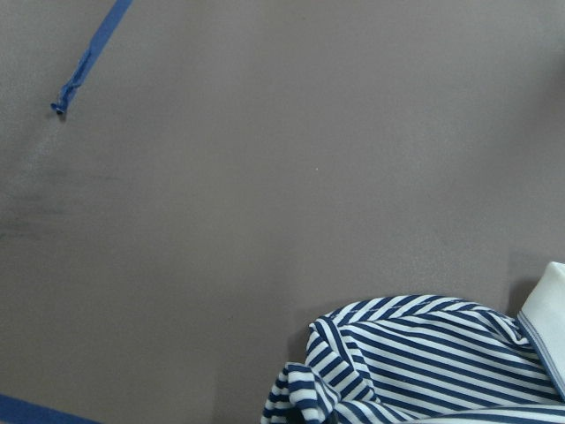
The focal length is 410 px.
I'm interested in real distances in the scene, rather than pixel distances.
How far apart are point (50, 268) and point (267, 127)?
0.477 feet

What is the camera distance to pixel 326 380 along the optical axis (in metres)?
0.194

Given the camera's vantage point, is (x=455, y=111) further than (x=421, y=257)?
Yes

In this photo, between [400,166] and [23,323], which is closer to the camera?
[23,323]

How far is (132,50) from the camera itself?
0.267 m

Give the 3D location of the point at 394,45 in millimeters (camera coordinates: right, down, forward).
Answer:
(83, -126, 305)

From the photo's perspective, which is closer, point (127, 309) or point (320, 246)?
point (127, 309)

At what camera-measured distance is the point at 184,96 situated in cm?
26.0

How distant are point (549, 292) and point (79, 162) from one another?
271 millimetres

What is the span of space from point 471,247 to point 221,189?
154 mm

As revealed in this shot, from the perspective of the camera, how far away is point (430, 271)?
9.40 inches

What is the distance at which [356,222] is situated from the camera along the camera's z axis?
0.244 m

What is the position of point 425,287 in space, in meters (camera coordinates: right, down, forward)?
(0.082, 0.042, 0.235)

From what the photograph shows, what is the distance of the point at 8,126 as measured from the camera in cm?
23.4

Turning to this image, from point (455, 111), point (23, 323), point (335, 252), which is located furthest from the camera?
point (455, 111)

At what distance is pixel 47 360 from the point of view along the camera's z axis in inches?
7.50

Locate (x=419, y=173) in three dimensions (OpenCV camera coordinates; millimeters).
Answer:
(88, -26, 264)

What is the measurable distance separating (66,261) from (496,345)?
0.229 metres

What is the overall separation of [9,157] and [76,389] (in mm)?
131

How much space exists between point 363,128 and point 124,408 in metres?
0.210

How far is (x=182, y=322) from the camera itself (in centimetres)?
20.6

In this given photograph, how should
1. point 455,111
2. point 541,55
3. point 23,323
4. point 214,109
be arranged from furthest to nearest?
point 541,55 > point 455,111 > point 214,109 > point 23,323

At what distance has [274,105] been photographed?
0.268 metres
